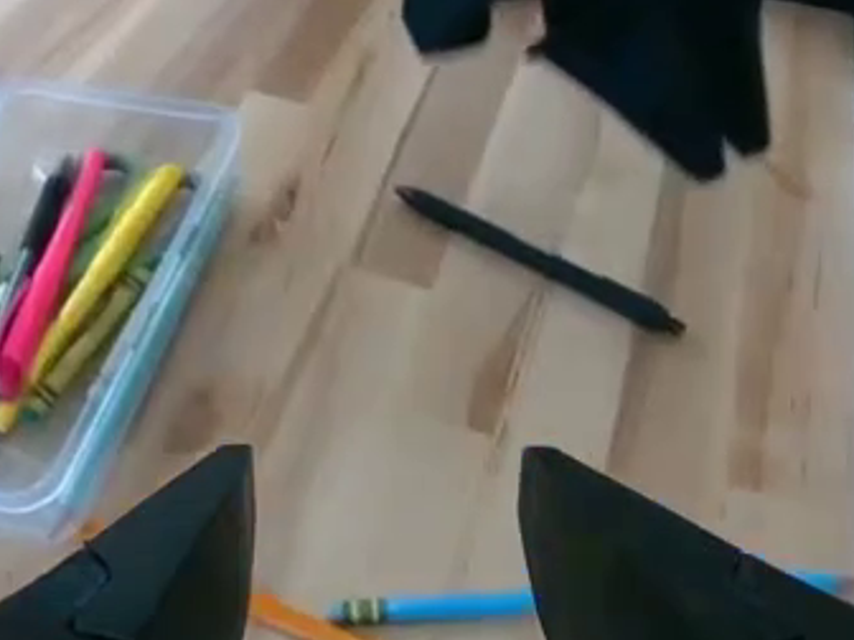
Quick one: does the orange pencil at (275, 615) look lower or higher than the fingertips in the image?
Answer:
lower
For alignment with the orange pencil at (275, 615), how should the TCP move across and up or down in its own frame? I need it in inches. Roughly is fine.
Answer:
1 in left, then 5 in down
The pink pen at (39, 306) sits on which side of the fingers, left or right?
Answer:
left
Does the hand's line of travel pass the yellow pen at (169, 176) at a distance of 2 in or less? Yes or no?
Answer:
no
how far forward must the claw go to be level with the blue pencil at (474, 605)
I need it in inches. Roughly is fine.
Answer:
about 5 in
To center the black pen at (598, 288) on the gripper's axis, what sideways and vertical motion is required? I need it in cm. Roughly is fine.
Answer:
11 cm right, then 4 cm down
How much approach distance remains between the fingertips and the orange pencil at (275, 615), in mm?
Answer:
about 133 mm
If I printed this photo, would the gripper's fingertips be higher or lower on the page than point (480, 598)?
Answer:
higher
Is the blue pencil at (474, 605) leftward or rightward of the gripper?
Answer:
right
